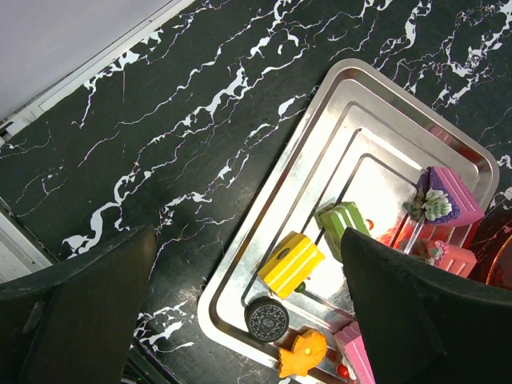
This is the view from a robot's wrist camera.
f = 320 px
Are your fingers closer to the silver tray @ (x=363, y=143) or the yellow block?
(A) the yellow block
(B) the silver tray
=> (A)
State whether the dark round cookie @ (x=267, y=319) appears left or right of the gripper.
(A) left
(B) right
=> (B)
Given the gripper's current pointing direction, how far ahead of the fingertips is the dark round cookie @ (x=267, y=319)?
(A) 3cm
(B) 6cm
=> (A)
